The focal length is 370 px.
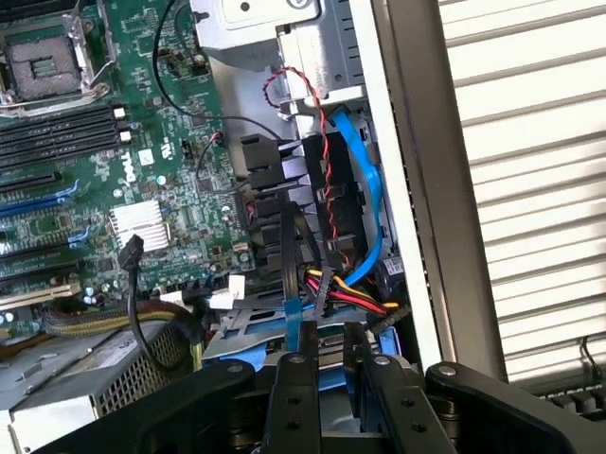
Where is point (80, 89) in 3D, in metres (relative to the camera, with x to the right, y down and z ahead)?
(-0.199, -0.127, 0.330)

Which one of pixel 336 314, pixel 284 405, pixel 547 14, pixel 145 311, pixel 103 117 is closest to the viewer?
pixel 284 405

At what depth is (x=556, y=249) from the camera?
1.253 ft

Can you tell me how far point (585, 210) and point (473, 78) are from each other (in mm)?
178

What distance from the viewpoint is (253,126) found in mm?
349

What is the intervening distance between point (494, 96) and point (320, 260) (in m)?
0.266

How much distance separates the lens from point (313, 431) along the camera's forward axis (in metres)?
0.073

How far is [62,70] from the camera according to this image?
1.079 ft

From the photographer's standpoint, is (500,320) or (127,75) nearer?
(127,75)

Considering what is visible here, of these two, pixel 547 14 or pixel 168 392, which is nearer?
pixel 168 392

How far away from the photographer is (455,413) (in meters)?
0.097

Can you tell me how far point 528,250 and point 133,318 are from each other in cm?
37.5

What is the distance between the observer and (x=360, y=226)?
26.2cm

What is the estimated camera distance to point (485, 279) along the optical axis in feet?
0.660

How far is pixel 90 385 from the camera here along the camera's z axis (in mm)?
216

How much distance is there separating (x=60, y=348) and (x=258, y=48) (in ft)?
0.943

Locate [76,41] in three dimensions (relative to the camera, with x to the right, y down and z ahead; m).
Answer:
(-0.200, -0.168, 0.325)
